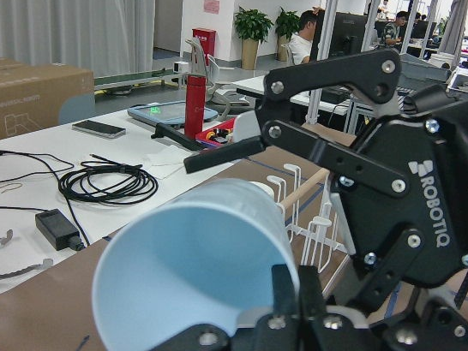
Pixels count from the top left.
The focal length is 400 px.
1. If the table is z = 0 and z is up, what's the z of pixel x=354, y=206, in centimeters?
Its height is 32.7 cm.
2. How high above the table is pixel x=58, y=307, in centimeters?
It's 0.0 cm up.
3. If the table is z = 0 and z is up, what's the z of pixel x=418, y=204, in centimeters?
It's 33.2 cm up.
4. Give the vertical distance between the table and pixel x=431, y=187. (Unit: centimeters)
It's 34.0 cm up.
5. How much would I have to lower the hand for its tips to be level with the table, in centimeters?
The drop is 30.0 cm.
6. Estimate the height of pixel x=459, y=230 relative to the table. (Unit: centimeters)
Its height is 32.3 cm.
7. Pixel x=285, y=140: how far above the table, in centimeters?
It's 35.3 cm up.
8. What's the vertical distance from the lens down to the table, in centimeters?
It's 39.8 cm up.
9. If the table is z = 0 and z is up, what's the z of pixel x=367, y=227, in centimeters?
Its height is 31.8 cm.
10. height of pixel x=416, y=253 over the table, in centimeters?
It's 31.2 cm up.
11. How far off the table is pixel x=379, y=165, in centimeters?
Its height is 34.8 cm.
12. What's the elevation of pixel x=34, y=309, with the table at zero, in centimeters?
It's 0.0 cm up.
